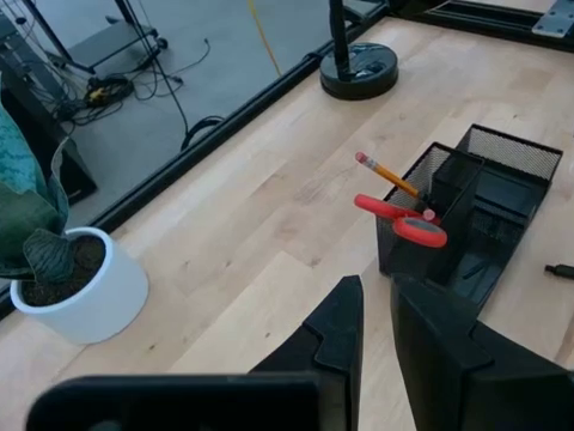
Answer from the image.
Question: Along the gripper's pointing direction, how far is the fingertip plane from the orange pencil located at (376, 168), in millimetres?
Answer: Looks like 204 mm.

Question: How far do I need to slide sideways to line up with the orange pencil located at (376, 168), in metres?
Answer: About 0.021 m right, I think.

